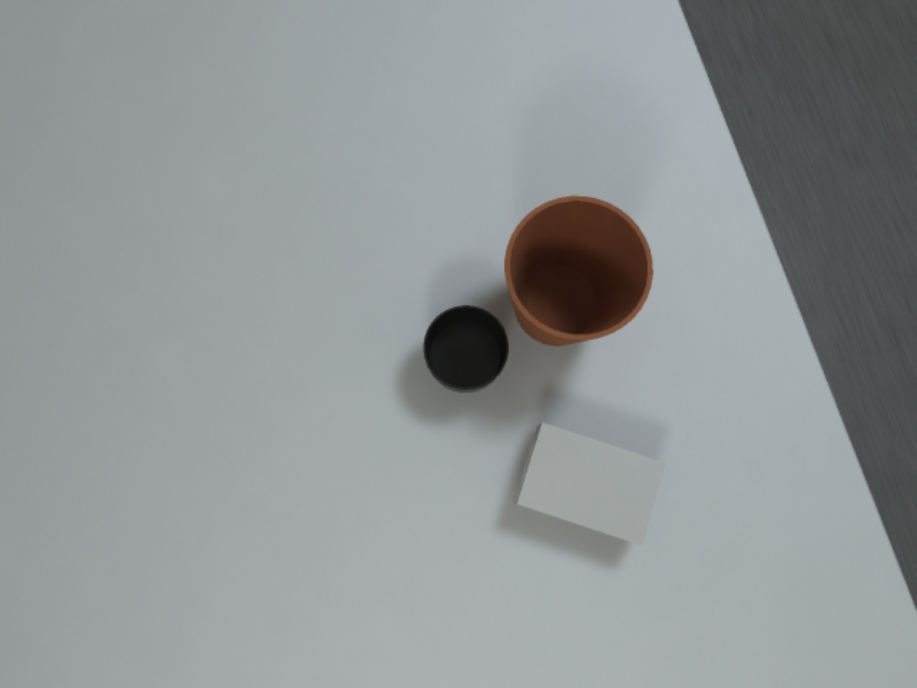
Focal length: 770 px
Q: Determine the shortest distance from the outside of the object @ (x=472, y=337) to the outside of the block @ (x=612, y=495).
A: Approx. 40 mm.
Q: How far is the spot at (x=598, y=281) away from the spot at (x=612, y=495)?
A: Approx. 139 mm.
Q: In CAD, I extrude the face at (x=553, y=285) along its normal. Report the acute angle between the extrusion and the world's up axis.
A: Approx. 0 deg.
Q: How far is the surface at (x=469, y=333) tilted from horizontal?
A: Approx. 0 deg.
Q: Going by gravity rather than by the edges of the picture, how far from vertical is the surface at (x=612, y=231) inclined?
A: Approx. 8 deg.
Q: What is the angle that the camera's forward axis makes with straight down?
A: Approx. 10 deg.
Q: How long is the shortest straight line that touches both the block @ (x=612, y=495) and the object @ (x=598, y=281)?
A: Approx. 50 mm.
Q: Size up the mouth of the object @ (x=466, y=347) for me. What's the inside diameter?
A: Approx. 50 mm.
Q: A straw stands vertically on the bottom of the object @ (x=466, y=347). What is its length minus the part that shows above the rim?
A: Approx. 35 mm.
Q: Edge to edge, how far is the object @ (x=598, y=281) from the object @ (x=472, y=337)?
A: Approx. 11 mm.
